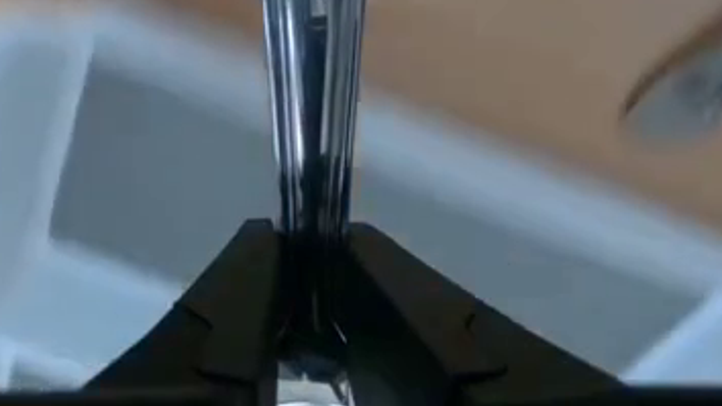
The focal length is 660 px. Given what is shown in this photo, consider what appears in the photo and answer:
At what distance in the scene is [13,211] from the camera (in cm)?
19.4

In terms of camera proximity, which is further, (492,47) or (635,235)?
(635,235)

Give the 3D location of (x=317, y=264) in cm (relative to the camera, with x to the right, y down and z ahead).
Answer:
(-0.7, 0.9, 10.0)

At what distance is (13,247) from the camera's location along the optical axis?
207 mm

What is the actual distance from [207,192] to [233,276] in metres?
0.137

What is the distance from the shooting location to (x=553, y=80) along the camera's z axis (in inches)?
7.71

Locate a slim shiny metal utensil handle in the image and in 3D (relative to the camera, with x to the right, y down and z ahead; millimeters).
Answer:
(308,3), at (-8, -29, 95)

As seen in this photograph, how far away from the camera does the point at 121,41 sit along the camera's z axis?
0.597 feet

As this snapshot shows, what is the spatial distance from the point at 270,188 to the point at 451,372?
0.155 m

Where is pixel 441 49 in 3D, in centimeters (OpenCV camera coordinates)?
(2.2, -4.3, 18.9)

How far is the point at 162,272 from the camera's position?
0.778 feet

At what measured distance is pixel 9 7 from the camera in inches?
7.01

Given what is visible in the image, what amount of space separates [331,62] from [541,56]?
0.110 meters

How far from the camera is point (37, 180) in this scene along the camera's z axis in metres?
0.201

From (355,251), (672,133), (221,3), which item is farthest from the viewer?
(672,133)

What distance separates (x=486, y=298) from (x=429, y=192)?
0.164 feet

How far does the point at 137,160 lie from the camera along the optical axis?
20.8 cm

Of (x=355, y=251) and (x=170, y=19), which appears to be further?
(x=170, y=19)
